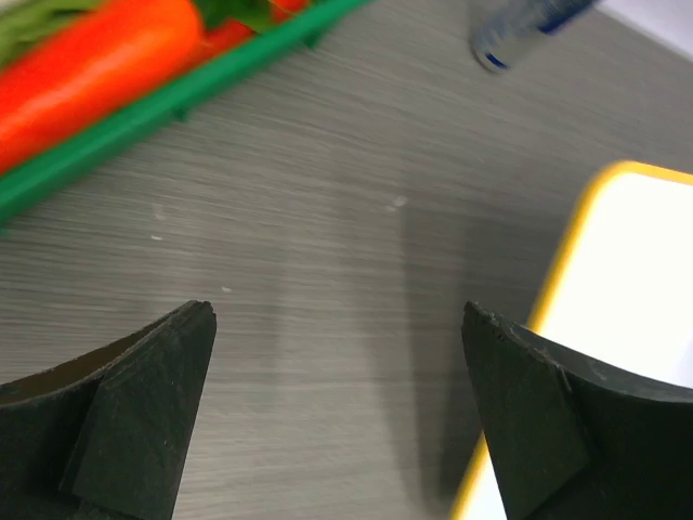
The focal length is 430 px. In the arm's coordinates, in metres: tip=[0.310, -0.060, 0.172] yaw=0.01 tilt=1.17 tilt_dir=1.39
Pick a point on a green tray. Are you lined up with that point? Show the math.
Green tray: pixel (29, 183)
Going straight down, the gripper lands at: (245, 342)
Gap right in the image ≈ -0.118 m
Gap up in the image ≈ 0.065 m
Image right, in the arm's axes = (cos(yaw), sin(yaw)) = (cos(0.01), sin(0.01)) = (1.000, 0.010)
Image up, in the arm's axes = (-sin(yaw), cos(yaw)) = (-0.010, 1.000)
Move = gap right · image right + gap up · image up = -0.118 · (1.000, 0.010) + 0.065 · (-0.010, 1.000) = (-0.119, 0.064) m
Goal = tip + move = (0.310, -0.060) + (-0.119, 0.064) = (0.191, 0.004) m
Distance to move = √((-0.119)² + 0.064²) = 0.135 m
Lined up (within 0.02 m)? 0.135 ≥ 0.02, so no
